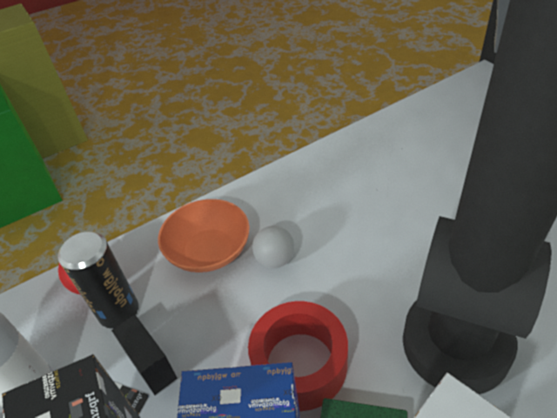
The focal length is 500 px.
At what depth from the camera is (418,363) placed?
0.548m

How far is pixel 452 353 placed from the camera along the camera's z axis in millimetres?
532

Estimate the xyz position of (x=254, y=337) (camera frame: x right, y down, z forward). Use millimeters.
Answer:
(-27, 143, 561)

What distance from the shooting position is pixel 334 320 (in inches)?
22.31

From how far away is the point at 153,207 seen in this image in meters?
2.038

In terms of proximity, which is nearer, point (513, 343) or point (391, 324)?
point (513, 343)

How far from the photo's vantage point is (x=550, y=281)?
2.072ft

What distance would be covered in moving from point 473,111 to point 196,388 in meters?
0.697

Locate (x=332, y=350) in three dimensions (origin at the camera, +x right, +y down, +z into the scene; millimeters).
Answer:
(59, 153, 542)

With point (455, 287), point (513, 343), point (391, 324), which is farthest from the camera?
point (391, 324)

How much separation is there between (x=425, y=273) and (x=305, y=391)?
176 millimetres

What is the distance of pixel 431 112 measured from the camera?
2.915 ft

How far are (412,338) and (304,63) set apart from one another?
2327 mm

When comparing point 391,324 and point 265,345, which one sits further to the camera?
point 391,324

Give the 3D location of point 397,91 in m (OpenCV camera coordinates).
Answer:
(0.579, -0.572, 2.444)

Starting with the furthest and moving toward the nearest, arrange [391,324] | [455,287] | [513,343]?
1. [391,324]
2. [513,343]
3. [455,287]

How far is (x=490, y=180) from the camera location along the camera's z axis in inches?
13.39

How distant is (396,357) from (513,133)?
35.6 centimetres

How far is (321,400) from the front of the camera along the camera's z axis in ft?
1.769

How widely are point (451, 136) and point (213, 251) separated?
0.442 metres

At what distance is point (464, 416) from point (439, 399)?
0.019 metres

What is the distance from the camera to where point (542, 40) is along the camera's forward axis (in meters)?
0.250
